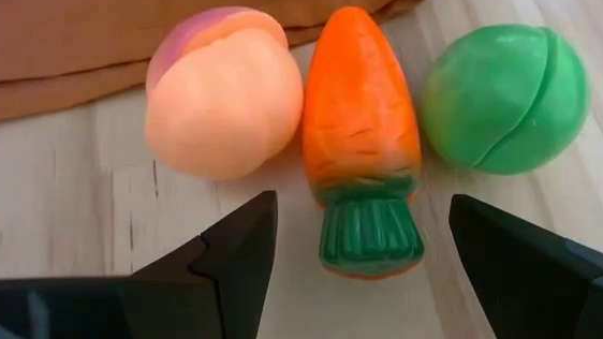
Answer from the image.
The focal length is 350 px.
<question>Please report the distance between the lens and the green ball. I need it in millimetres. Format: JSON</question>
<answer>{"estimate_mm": 97}</answer>
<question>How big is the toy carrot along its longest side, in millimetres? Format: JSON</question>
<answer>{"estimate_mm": 92}</answer>
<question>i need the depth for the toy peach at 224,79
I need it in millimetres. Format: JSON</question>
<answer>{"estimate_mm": 95}</answer>
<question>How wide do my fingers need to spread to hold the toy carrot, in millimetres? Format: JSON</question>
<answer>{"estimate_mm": 35}</answer>
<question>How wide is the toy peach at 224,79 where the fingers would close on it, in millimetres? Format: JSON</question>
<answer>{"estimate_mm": 44}</answer>
